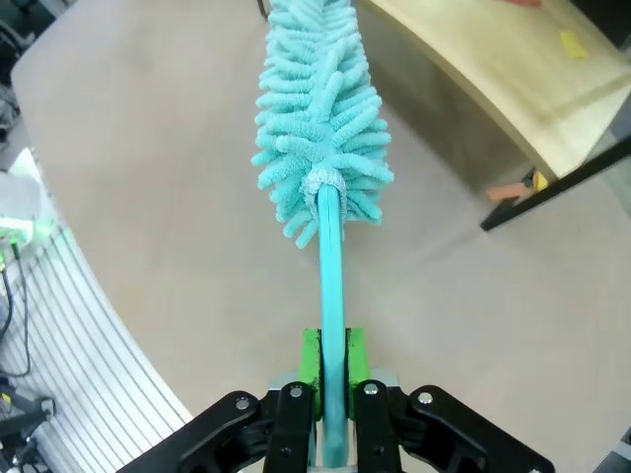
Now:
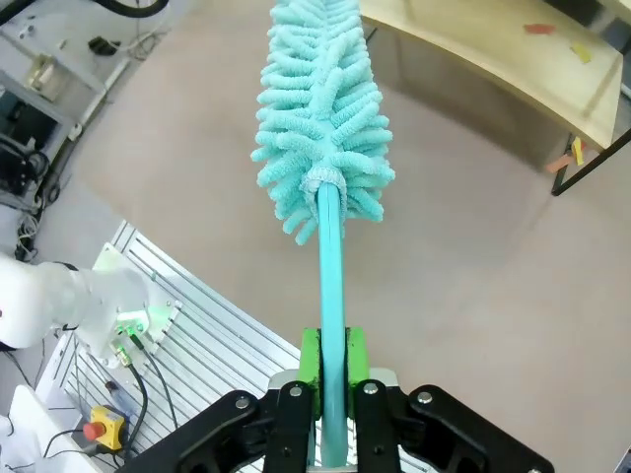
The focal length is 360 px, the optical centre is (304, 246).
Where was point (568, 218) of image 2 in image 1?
[487, 266]
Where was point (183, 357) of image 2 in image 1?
[51, 279]
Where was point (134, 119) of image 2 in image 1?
[80, 32]
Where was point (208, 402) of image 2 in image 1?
[60, 331]
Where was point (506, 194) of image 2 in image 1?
[407, 206]
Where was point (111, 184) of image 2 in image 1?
[40, 92]
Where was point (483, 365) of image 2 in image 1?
hidden
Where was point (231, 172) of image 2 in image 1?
[126, 101]
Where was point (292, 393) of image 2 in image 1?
on the gripper
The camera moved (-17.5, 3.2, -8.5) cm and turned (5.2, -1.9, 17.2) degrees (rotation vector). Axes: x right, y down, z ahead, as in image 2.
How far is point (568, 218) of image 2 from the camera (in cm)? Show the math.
In image 1: (487, 266)
Lens distortion: too large to triangulate
Depth by eye: about 41.1 cm
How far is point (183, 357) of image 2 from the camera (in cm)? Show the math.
In image 1: (51, 279)
Lens distortion: too large to triangulate
Depth by eye: about 63.8 cm
